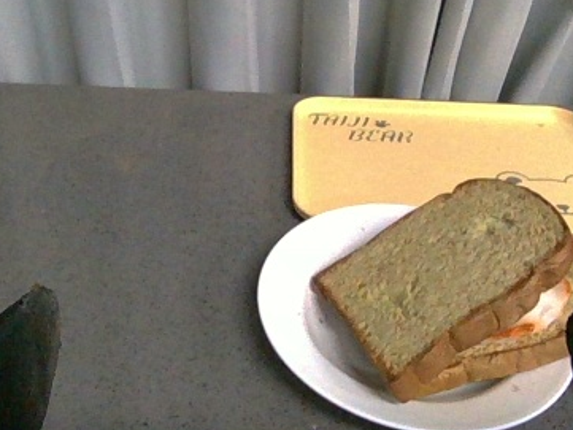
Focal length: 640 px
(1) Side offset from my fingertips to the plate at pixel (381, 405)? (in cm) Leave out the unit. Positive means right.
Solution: 6.2
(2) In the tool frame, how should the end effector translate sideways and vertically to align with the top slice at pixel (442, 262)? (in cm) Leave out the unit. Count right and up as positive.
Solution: (10.6, -16.6)
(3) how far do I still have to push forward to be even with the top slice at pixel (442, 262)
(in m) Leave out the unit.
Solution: 0.227
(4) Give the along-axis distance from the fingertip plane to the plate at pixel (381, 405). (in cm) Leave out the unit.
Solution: 15.8
